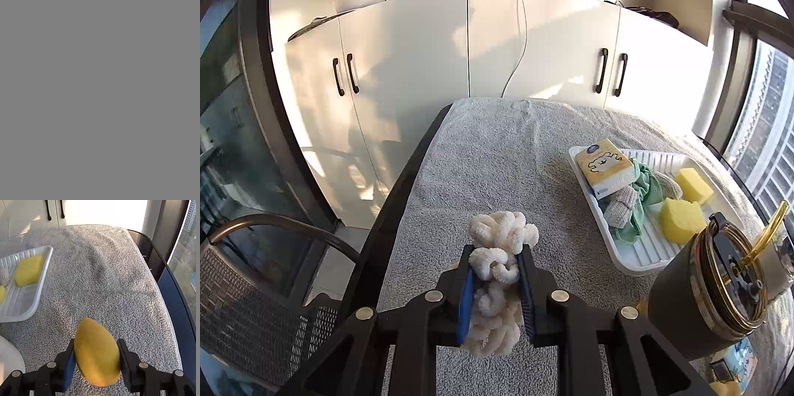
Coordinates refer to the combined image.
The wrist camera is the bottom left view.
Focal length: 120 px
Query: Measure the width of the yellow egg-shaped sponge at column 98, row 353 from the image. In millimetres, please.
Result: Probably around 36 millimetres.
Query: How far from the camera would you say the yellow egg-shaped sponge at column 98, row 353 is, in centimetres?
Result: The depth is 9 centimetres.
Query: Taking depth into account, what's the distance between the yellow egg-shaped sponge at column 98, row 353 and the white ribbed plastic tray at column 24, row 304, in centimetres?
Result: Just about 17 centimetres.
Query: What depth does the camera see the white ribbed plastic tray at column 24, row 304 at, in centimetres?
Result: I'd estimate 19 centimetres.
